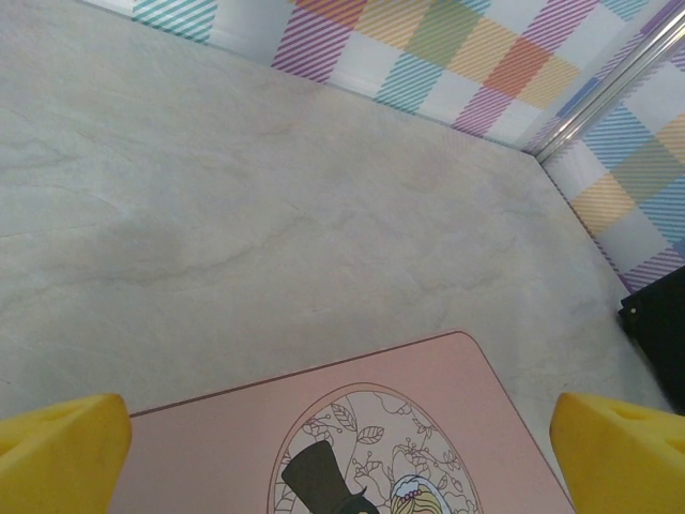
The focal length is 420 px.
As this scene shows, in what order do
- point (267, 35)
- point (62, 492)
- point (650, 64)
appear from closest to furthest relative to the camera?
point (62, 492) → point (267, 35) → point (650, 64)

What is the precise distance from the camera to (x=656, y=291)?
0.556 meters

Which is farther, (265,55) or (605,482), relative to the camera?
(265,55)

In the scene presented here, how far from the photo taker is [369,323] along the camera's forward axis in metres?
0.374

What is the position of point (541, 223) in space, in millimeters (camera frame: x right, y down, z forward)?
(332, -57, 679)

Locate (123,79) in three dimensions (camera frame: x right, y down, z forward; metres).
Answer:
(-0.210, -0.176, 0.410)

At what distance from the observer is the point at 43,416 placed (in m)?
0.080

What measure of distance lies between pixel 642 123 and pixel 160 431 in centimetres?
90.2

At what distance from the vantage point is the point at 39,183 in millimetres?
302

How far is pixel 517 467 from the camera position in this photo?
9.63 inches

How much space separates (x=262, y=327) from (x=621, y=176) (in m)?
0.765

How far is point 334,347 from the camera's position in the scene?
0.341 meters

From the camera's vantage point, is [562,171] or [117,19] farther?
[562,171]

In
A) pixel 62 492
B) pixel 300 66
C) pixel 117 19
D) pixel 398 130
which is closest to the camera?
pixel 62 492

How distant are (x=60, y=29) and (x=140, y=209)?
0.770ft

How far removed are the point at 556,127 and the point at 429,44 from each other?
38.6 centimetres

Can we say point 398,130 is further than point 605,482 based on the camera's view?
Yes

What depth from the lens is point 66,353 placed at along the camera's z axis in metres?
0.246

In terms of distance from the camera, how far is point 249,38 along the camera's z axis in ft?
1.764

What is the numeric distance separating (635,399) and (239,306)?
0.491 metres

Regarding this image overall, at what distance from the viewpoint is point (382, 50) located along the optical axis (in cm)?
60.4

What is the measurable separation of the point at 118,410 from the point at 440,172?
1.897 ft

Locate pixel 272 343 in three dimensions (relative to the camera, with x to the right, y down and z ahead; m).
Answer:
(-0.048, 0.064, 0.316)
